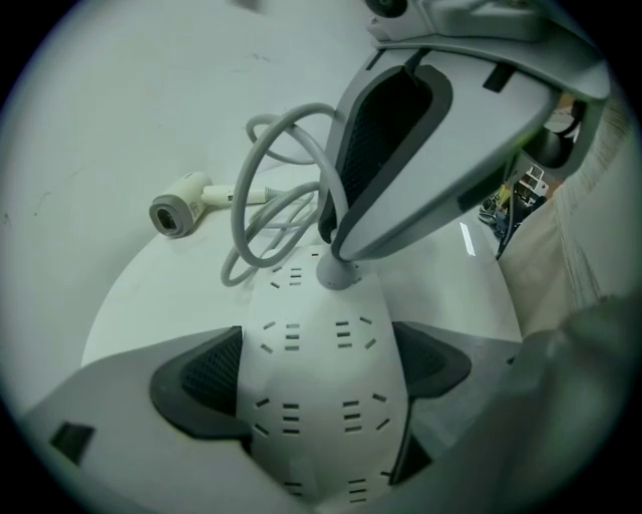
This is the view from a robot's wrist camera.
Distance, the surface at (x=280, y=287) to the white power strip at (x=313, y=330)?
roughly 0.038 m

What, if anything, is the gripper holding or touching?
A white slotted power strip.

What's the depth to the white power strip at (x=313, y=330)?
roughly 0.086 m

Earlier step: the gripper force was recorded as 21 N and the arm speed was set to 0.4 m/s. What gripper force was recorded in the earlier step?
The recorded gripper force was 21 N.

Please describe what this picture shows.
A wide-angle view shows grey gripper fingers with black pads around a white slotted strip, whose grey cable is looped above a white surface.

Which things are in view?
In view are gripper fingers with black pads, a white slotted power strip, a looped grey cable, a white and grey object at the left, a white surface and beige fabric.

